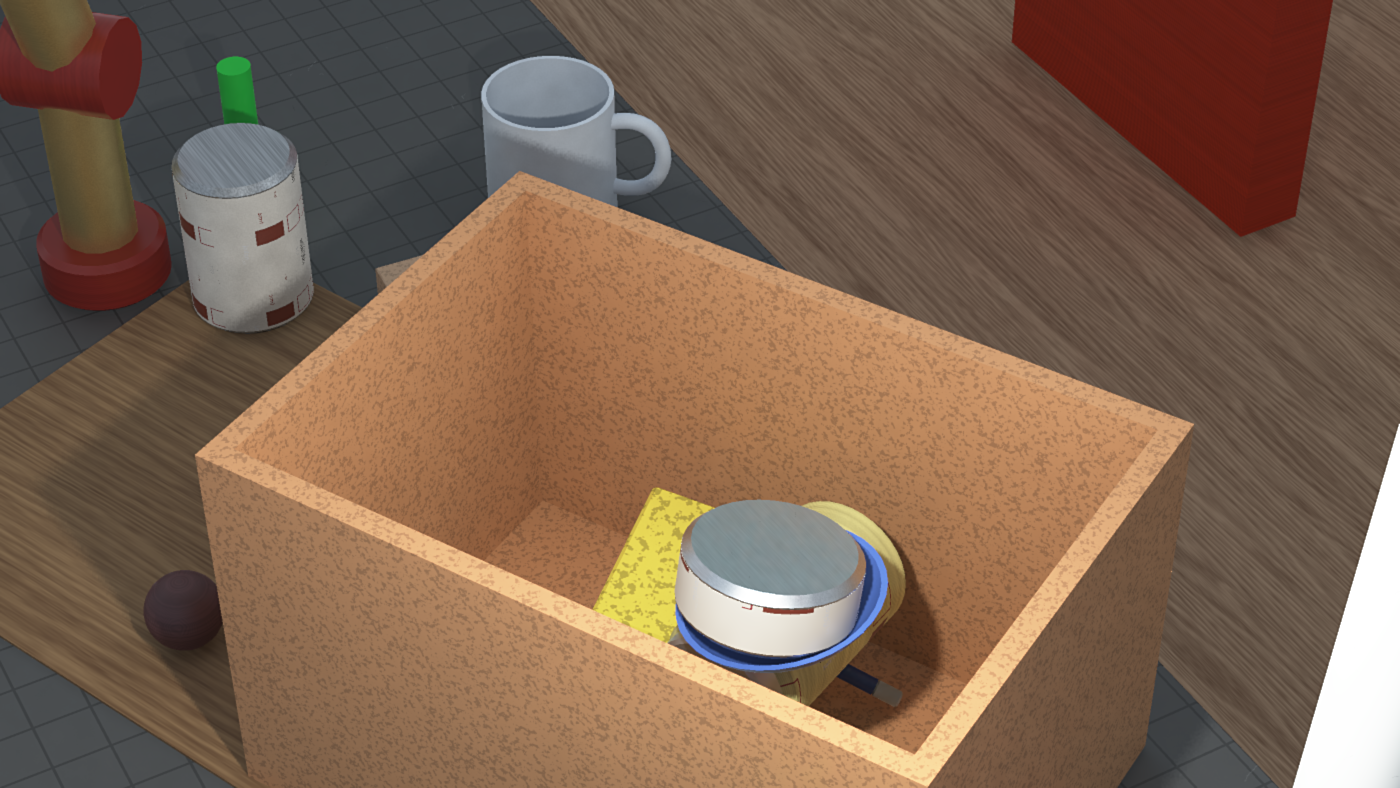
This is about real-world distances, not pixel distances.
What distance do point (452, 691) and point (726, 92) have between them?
1.89m

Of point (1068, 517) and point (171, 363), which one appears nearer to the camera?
point (1068, 517)

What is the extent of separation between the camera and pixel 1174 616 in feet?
7.98

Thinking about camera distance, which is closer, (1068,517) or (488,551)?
(1068,517)

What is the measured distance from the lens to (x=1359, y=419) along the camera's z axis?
2.64 meters

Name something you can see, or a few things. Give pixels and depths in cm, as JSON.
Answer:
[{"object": "mug", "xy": [565, 148], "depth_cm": 168.2}]

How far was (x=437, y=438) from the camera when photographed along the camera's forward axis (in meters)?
1.41

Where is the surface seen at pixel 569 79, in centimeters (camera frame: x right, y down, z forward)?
(-8.3, -20.1, 174.1)

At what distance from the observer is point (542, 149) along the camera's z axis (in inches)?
66.17

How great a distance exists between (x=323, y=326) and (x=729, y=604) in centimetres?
53.4

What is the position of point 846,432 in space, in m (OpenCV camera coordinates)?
(0.074, 0.019, 1.372)

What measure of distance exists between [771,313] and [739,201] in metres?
1.56

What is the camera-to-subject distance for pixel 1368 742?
95.2cm

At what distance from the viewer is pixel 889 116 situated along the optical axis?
3.03 meters

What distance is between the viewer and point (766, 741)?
113.3cm

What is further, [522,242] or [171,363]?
[171,363]

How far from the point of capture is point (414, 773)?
1.30m

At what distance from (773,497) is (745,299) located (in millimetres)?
127
